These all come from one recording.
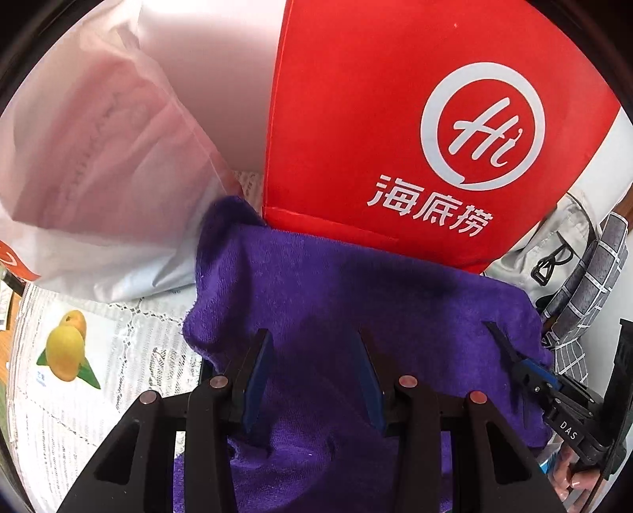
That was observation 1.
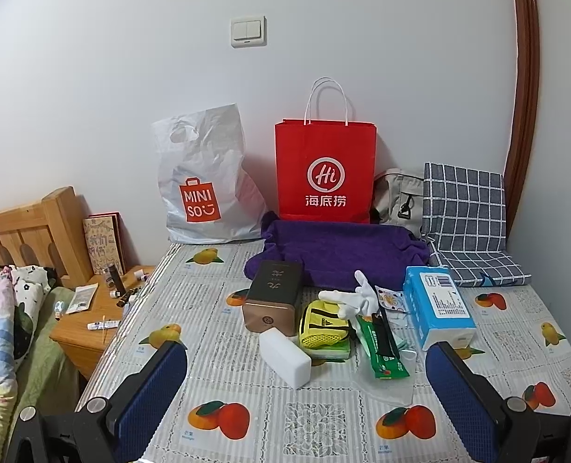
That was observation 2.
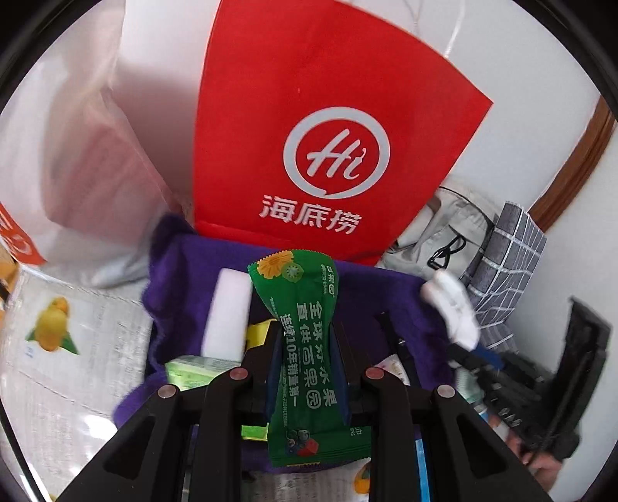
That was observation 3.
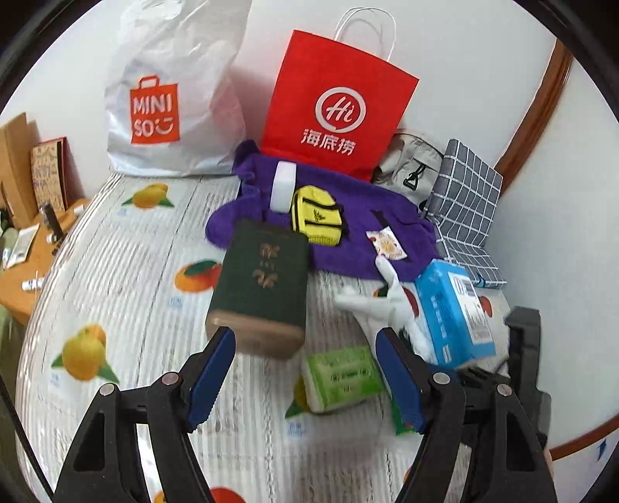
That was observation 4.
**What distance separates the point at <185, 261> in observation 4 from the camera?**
25.3 centimeters

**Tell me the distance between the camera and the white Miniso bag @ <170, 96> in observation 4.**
20.3 centimeters

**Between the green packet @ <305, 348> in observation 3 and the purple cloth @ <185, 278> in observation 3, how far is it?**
15.9 centimeters

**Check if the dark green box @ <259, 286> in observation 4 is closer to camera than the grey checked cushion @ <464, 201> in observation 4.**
yes

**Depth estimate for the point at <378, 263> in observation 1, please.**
18.5 centimeters

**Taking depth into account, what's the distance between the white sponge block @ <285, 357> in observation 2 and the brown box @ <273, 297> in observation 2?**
11.0 centimeters

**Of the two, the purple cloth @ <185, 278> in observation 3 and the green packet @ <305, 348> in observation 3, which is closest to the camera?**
the green packet

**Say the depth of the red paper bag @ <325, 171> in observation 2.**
64.6 centimeters

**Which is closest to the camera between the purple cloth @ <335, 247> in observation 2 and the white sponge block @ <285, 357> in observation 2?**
the white sponge block

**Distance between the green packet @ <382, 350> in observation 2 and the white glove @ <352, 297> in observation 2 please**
10.4 centimeters

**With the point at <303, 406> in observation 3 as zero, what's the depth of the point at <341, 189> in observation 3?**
9.3 centimeters

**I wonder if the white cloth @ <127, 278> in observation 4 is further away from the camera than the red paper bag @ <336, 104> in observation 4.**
no

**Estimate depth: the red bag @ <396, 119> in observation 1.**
9.5 centimeters

